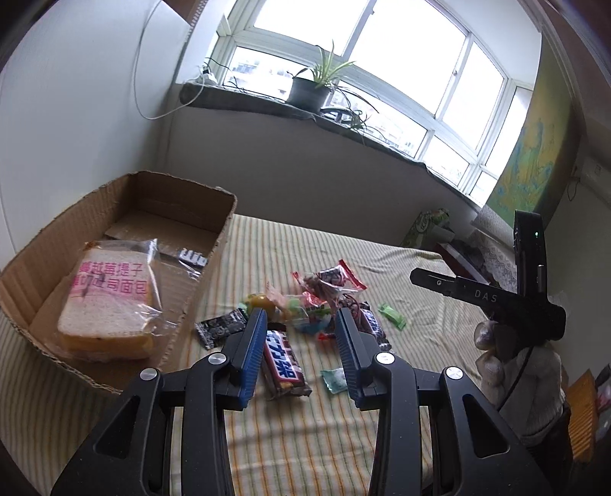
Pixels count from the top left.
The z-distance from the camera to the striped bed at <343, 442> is 14.7 centimetres.
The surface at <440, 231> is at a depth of 95.1 centimetres.
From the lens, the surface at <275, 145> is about 70.3 centimetres away.
